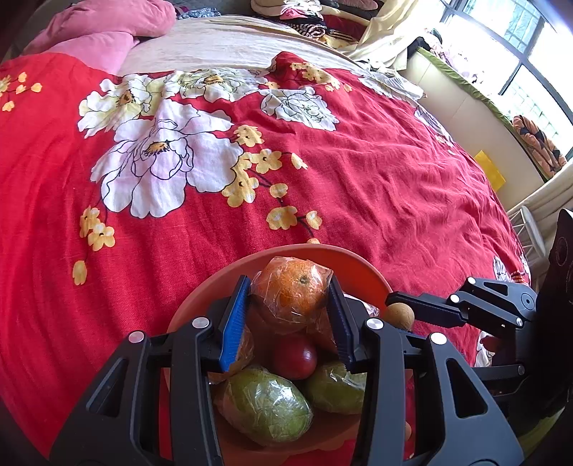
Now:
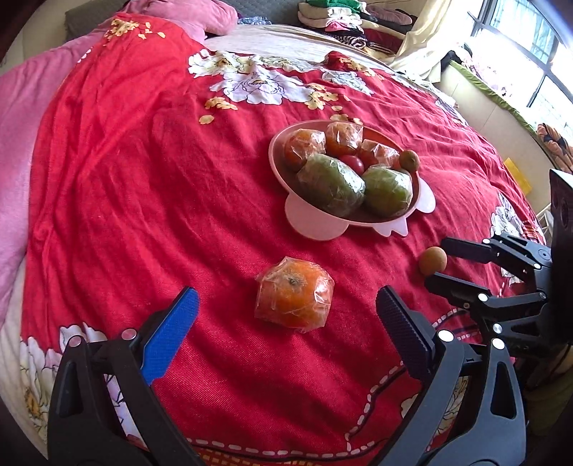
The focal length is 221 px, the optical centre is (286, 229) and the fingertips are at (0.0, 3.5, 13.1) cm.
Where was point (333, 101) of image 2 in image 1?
[274, 173]
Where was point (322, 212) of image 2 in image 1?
[254, 452]
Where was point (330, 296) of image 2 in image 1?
out of view
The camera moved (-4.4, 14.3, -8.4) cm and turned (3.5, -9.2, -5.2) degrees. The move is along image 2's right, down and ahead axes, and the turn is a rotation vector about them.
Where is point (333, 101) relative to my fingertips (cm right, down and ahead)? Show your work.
In image 1: (274, 173)
Lens distortion: too large to triangulate
Depth ≈ 26.7 cm
Right of the camera ≈ 6.7 cm
Down from the camera ≈ -17.8 cm
Offset = (right, down, depth) - fingertips = (6.7, -17.8, 26.7) - (0.0, 3.5, 13.1) = (6.7, -21.3, 13.6) cm
Is that point where the fingertips would close? no
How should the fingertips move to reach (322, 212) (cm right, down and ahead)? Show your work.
In image 1: (254, 452)
Lens distortion: too large to triangulate
Depth ≈ 15.6 cm
Right of the camera = (x - centre x) · depth / focal length = (322 - 286) · 15.6 / 221 = 2.5 cm
Down from the camera = (y - centre y) · depth / focal length = (212 - 229) · 15.6 / 221 = -1.2 cm
Offset = (right, down, depth) - fingertips = (2.5, -1.2, 15.6) - (0.0, 3.5, 13.1) = (2.5, -4.7, 2.5) cm
Is that point where the fingertips would close? no
